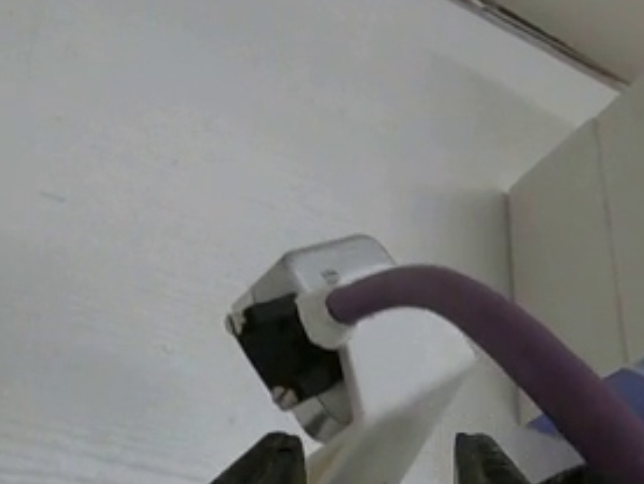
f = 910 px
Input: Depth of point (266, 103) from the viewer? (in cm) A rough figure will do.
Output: 51 centimetres
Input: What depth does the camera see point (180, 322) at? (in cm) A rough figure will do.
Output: 41 centimetres
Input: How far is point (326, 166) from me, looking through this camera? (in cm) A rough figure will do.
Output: 51 centimetres
